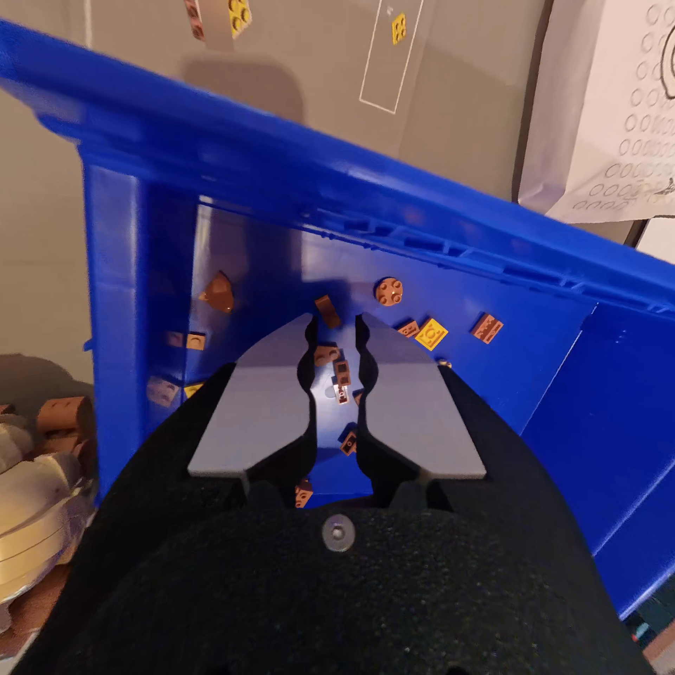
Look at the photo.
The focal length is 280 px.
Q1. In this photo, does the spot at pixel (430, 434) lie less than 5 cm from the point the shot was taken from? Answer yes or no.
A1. No.

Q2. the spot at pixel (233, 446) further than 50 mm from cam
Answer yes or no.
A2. Yes.

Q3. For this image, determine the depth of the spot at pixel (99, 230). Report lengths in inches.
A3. Approx. 3.3 in.

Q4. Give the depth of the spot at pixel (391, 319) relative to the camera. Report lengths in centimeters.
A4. Approx. 17.0 cm.

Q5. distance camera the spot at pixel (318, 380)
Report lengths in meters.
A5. Approx. 0.177 m.

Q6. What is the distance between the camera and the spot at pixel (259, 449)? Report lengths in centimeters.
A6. Approx. 6.7 cm.

